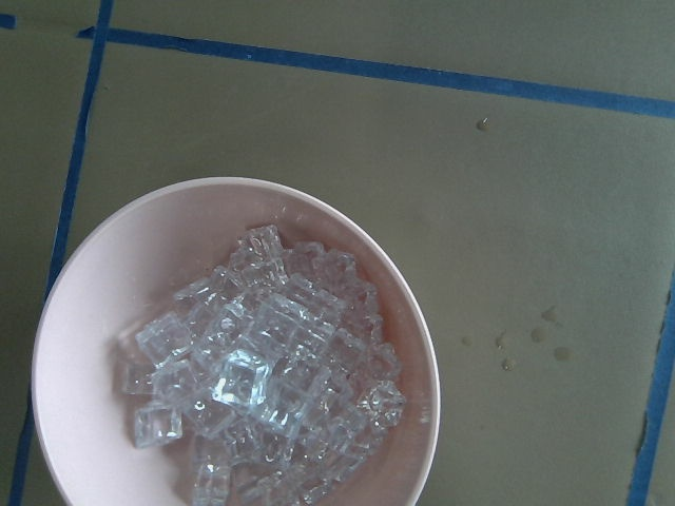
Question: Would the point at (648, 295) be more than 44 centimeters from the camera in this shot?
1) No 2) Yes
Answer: 1

